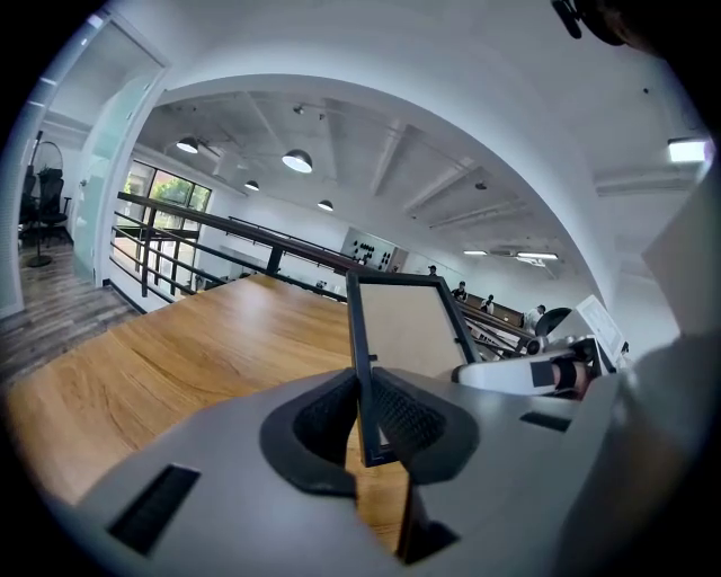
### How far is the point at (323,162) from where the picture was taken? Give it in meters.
Approx. 3.876 m

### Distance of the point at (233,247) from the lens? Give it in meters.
Approx. 4.824 m

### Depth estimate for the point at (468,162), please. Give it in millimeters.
Approx. 2184 mm

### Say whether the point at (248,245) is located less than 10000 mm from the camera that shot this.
Yes

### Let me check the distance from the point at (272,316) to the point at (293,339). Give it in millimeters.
Approx. 129 mm

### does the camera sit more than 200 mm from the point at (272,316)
Yes

